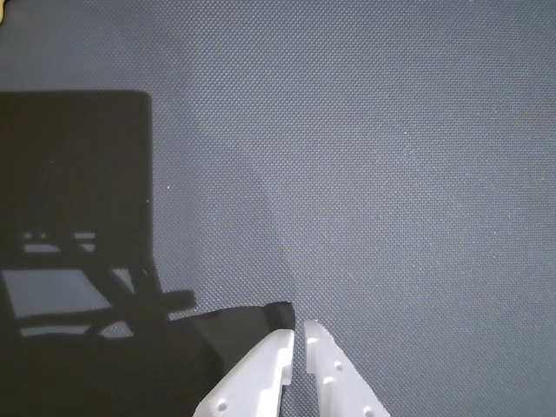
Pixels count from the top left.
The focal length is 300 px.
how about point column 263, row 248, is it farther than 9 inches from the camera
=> No
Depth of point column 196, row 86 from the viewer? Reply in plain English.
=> From the viewpoint of this photo, point column 196, row 86 is 12.5 centimeters away.
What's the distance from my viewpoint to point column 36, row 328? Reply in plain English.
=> Looking through the camera, point column 36, row 328 is about 12.2 centimeters away.
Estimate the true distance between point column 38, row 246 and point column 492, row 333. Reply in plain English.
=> The distance from point column 38, row 246 to point column 492, row 333 is 19.3 centimeters.
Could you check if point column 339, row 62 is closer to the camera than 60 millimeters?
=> No
